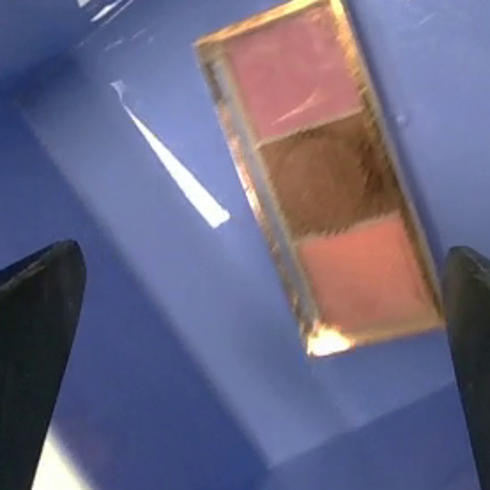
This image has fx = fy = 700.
Prompt: Any idea how wide the rose-gold palette at x=289, y=75 is? In inches, please. Answer in JSON.
Response: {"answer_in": 1.8}

Prompt: What's the distance from my viewpoint to the rose-gold palette at x=289, y=75? In inches, please. Answer in JSON.
Response: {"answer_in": 8.1}

Prompt: I'm curious how long the rose-gold palette at x=289, y=75 is. In inches, please. Answer in JSON.
Response: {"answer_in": 4.1}

